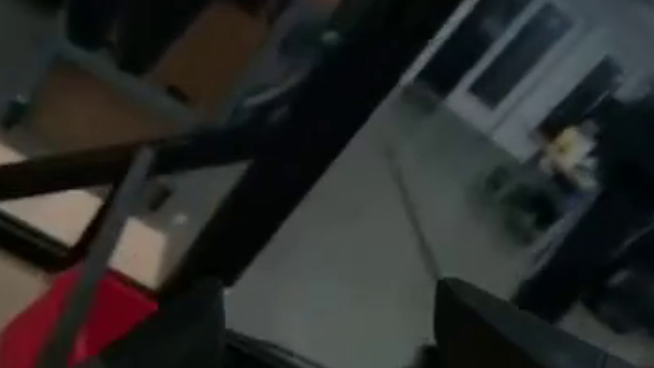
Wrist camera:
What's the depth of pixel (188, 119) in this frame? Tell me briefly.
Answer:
Estimated at 218 centimeters.
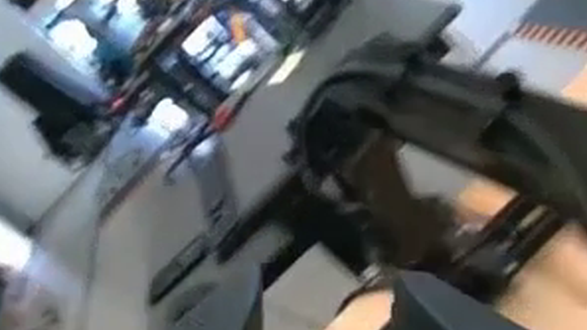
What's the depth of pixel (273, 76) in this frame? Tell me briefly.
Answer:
Estimated at 129 centimeters.
